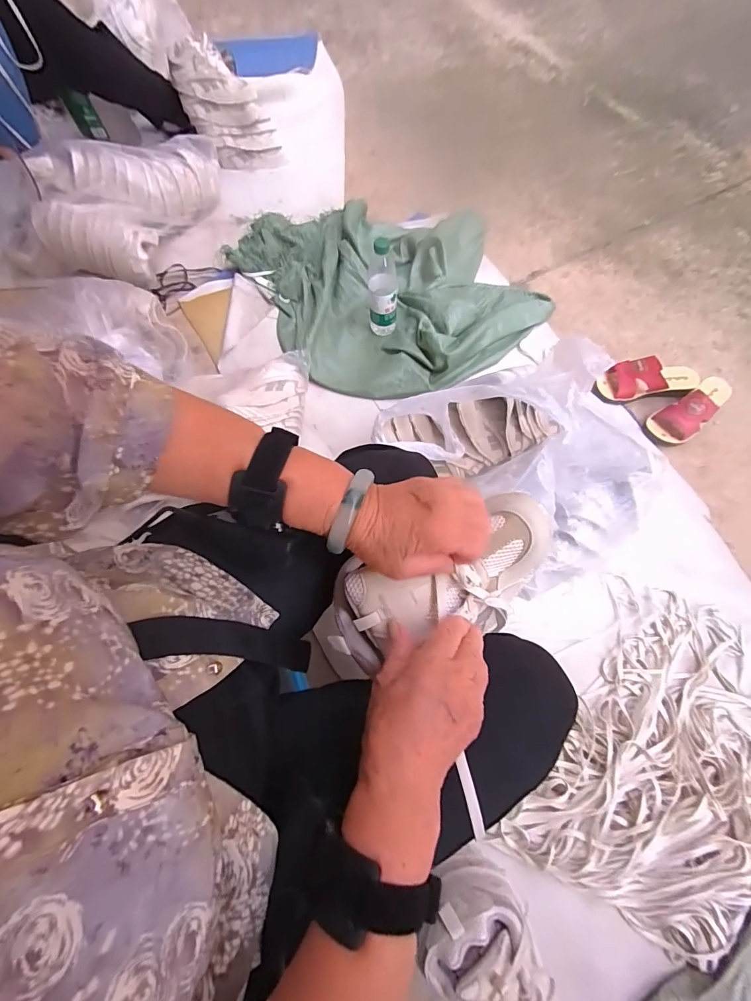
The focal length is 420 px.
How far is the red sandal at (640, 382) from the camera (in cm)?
93.6
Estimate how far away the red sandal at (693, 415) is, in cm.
90.5
